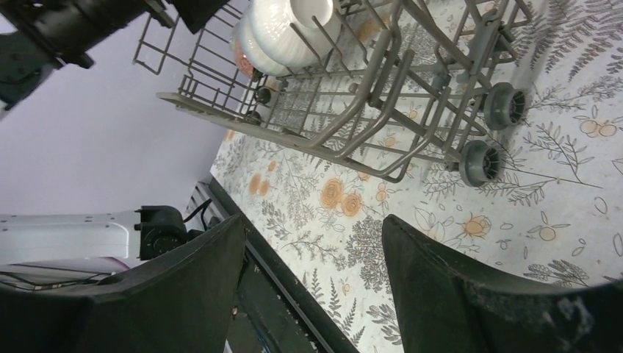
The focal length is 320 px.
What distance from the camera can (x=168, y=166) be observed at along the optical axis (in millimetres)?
783

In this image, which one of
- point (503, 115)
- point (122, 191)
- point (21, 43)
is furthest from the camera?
point (122, 191)

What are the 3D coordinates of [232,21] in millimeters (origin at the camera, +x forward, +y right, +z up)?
(744, -193, 373)

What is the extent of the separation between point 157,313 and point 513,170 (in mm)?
255

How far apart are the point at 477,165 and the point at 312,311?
0.241 metres

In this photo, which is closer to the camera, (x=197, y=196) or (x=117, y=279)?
(x=117, y=279)

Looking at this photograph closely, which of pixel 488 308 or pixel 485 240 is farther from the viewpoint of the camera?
pixel 485 240

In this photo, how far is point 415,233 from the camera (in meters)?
0.111

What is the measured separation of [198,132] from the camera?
79.2 centimetres

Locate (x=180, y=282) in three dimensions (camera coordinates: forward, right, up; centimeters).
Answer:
(7.8, -3.3, -2.5)

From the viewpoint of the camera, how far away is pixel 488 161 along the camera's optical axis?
23.7 cm

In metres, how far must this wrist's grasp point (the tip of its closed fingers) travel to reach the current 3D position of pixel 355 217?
0.210

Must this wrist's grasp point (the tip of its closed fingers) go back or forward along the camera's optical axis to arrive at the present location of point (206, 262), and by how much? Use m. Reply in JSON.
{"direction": "back", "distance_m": 0.054}

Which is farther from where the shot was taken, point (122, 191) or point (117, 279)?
point (122, 191)

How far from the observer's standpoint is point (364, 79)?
0.509 ft

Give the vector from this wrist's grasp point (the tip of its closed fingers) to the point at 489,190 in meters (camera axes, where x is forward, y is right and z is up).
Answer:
(0.099, 0.139, 0.010)

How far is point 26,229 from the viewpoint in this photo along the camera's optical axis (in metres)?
0.405

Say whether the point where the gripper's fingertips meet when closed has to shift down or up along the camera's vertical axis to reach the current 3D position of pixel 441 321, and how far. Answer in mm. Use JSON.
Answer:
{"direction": "down", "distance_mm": 17}

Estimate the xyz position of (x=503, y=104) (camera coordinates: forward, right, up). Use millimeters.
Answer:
(228, 137, 54)

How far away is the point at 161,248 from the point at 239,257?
0.400 meters

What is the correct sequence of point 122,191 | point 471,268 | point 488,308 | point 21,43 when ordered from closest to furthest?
1. point 488,308
2. point 471,268
3. point 21,43
4. point 122,191

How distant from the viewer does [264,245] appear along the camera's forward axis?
1.596 feet

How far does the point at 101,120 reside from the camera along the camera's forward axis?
68.4cm

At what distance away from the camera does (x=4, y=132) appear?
613 millimetres

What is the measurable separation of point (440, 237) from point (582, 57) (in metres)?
0.167

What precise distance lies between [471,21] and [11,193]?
868mm

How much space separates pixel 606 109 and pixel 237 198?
0.531m
